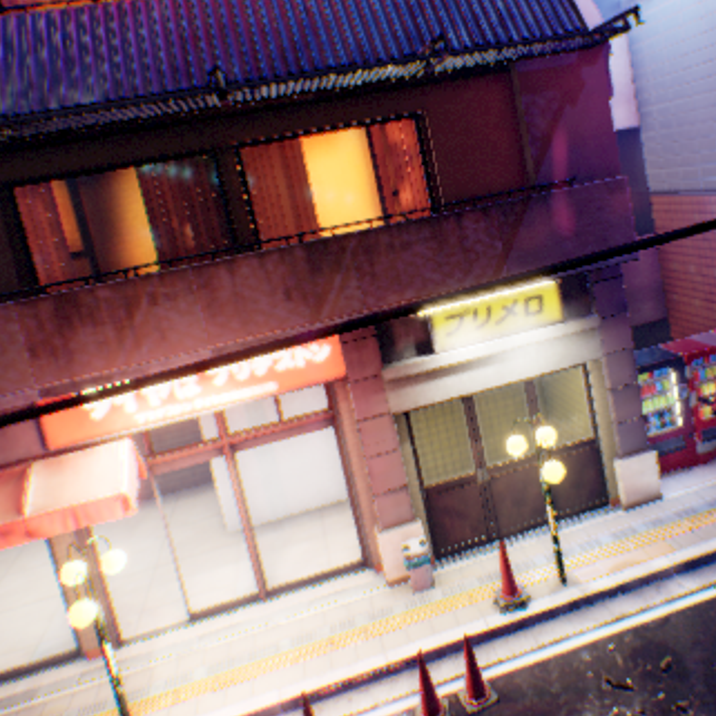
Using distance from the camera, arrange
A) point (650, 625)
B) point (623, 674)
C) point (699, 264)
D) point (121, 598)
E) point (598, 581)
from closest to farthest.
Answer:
point (623, 674) → point (650, 625) → point (598, 581) → point (121, 598) → point (699, 264)

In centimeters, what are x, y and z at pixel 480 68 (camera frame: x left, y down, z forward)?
(-175, -413, 958)

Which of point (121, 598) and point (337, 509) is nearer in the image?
point (121, 598)

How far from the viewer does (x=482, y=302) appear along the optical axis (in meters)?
10.6

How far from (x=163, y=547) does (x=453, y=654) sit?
6965mm

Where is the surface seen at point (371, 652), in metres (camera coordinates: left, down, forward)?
(-0.26, 3.79, 9.96)

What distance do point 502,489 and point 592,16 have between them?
7.26 m

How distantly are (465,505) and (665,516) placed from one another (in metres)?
3.18

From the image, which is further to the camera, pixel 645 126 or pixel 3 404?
pixel 645 126

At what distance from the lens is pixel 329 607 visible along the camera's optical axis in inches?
442

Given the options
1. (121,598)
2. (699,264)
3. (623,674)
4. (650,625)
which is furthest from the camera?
(699,264)

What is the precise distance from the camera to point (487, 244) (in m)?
9.47

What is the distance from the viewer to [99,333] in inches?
361

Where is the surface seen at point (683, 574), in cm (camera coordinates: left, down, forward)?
(-463, 302, 994)

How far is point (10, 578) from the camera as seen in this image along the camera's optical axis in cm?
1512

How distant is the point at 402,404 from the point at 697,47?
8964 millimetres

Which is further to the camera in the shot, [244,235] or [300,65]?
[244,235]

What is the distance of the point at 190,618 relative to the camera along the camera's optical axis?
11.8 m

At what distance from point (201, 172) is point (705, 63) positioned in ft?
31.0

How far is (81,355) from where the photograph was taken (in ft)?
30.2

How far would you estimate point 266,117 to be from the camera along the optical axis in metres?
10.1

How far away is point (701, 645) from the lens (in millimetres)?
8624

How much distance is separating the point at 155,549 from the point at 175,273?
742cm
